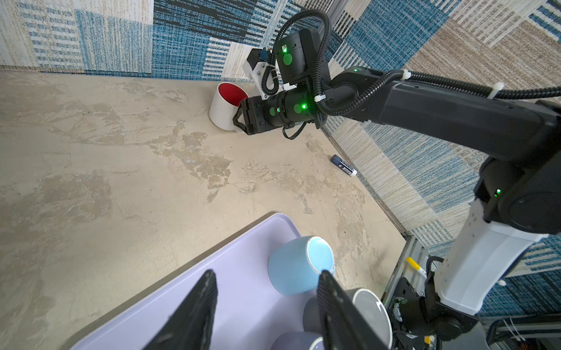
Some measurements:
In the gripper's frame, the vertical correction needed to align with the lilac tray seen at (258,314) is 10 in down.
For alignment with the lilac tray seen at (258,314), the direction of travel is left.
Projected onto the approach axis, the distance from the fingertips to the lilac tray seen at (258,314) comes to 5 in.
